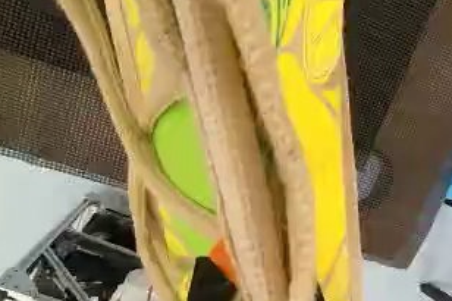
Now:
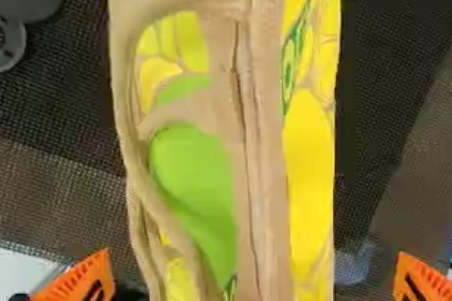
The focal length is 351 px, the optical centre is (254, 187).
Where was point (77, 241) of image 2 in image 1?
[98, 157]
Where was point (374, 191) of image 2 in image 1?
[380, 106]
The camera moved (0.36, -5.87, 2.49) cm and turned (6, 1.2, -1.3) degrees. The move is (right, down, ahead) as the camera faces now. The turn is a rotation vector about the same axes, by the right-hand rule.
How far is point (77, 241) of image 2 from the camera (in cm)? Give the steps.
In image 1: (98, 157)
Lens distortion: small
Without the rotation = (98, 157) rotated by (-6, -1.2, 1.3) degrees = (90, 190)
Disparity in y = 190 - 241 = -51 px
Pixels from centre = 190 - 187 = 3 px
Depth = (focal length · move down - pixels from centre · move ahead) / disparity = (351 · (-5.87) - 3 · 2.49) / (-51) = (-2060.37 - 7.47) / (-51) = -2067.84 / (-51) = 40.5 cm
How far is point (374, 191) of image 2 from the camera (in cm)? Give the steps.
In image 1: (380, 106)
Lens distortion: small
Without the rotation = (380, 106) rotated by (-6, -1.2, 1.3) degrees = (371, 147)
Disparity in y = 147 - 191 = -44 px
Pixels from centre = 147 - 187 = -40 px
Depth = (focal length · move down - pixels from centre · move ahead) / disparity = (351 · (-5.87) - (-40) · 2.49) / (-44) = (-2060.37 - (-99.6)) / (-44) = -1960.77 / (-44) = 44.6 cm
